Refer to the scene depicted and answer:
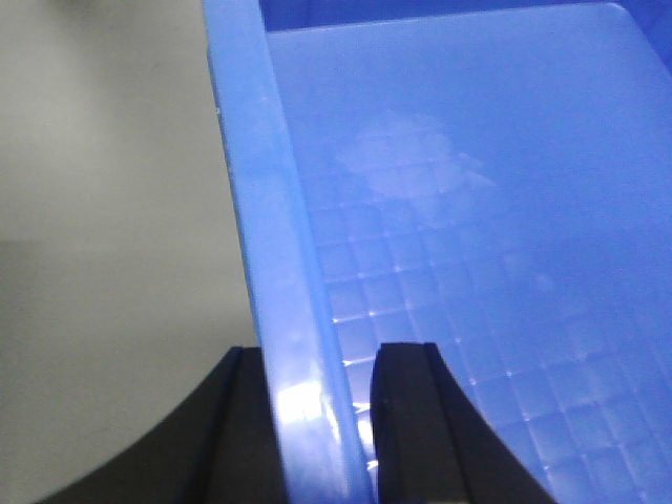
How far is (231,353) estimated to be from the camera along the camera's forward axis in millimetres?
106

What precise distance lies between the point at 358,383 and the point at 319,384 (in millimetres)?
204

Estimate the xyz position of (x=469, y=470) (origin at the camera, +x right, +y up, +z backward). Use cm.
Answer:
(2.0, -3.3, -7.1)

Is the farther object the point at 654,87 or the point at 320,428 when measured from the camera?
the point at 654,87

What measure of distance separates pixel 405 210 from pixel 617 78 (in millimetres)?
197

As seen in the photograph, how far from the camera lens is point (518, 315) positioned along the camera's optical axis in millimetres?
260

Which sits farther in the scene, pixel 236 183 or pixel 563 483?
pixel 563 483

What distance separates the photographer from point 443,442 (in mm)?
78

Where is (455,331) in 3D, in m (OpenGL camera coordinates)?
(0.066, -0.052, -0.260)

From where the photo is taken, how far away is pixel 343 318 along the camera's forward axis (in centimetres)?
29.7

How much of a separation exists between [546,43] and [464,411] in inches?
13.42

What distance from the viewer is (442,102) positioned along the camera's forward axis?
31.9 cm

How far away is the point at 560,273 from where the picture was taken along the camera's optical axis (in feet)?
0.916

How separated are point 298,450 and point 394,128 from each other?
0.803 ft

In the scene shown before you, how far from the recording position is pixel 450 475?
71mm

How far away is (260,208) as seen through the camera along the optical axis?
104 mm

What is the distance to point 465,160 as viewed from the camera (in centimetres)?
29.8

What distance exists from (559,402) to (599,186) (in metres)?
0.139

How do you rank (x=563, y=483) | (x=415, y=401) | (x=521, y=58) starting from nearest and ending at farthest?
(x=415, y=401), (x=563, y=483), (x=521, y=58)

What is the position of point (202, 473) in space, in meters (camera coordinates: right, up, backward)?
(-0.016, -0.033, -0.071)

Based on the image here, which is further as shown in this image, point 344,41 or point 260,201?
point 344,41

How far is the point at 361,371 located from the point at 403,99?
0.164 meters

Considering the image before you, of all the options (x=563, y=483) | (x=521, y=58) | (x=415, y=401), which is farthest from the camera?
(x=521, y=58)
